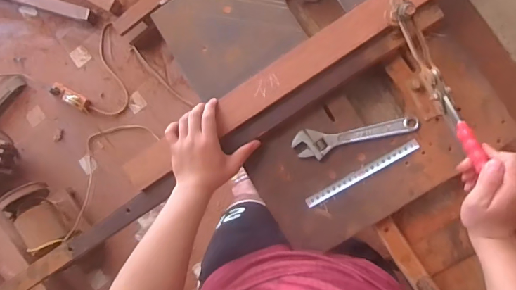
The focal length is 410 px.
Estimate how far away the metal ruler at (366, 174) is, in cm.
66.7
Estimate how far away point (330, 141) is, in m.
0.651
